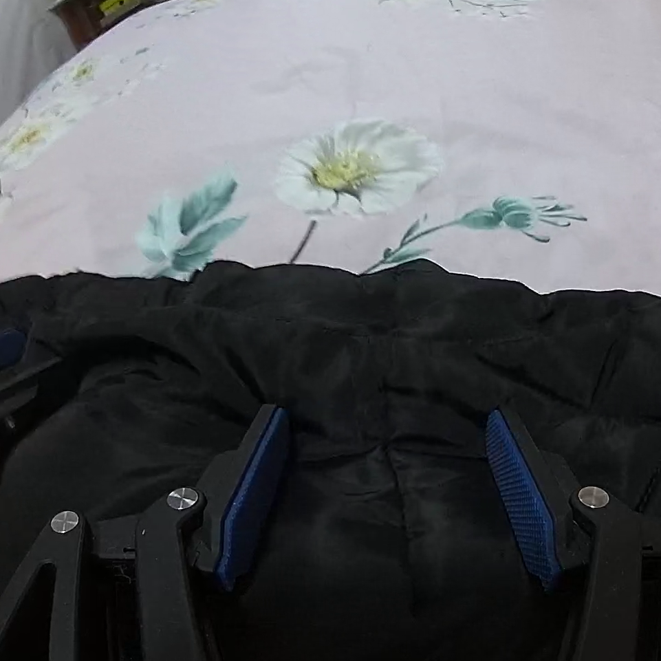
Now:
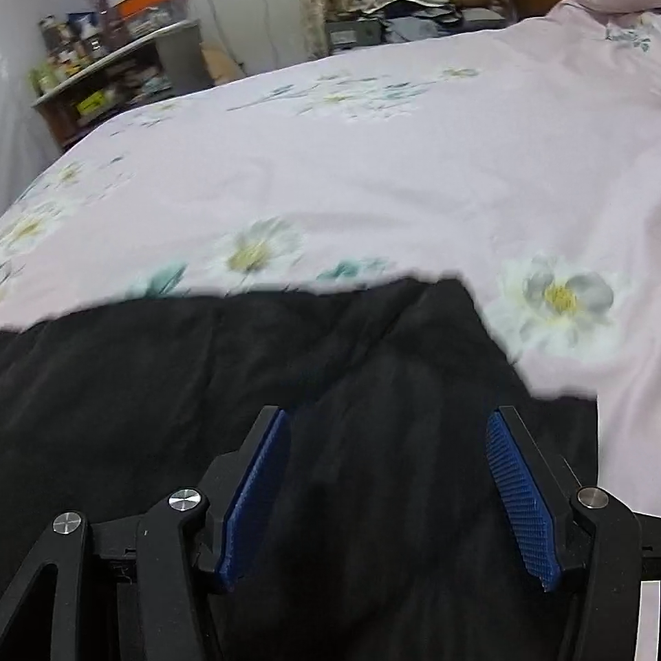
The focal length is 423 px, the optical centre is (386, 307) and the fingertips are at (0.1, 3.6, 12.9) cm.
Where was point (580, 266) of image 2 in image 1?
out of view
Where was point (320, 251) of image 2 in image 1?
[463, 174]
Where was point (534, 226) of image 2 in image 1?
out of view
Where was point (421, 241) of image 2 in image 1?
[608, 189]
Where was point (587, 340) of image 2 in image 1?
out of view
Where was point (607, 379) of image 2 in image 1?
out of view
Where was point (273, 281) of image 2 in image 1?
[389, 214]
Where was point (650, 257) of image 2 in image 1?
out of view
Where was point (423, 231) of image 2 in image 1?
[607, 176]
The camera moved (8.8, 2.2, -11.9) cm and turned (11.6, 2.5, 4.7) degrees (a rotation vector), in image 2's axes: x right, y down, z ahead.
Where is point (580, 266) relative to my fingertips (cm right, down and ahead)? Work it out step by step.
Match in image 1: out of view, so can't triangulate
Depth by eye ≈ 29.2 cm
Right of the camera ≈ 14.6 cm
Down from the camera ≈ -3.1 cm
Offset = (right, down, depth) − fingertips = (14.6, -3.1, 29.2) − (0.1, 3.6, 12.9) = (14.5, -6.7, 16.3) cm
Between the fingers? no
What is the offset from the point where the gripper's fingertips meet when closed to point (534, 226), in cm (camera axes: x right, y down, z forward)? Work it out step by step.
Match in image 1: out of view, so can't triangulate
Depth by eye ≈ 33.4 cm
Right of the camera ≈ 12.5 cm
Down from the camera ≈ -6.8 cm
Offset = (right, down, depth) − fingertips = (12.5, -6.8, 33.4) − (0.1, 3.6, 12.9) = (12.4, -10.4, 20.5) cm
Between the fingers? no
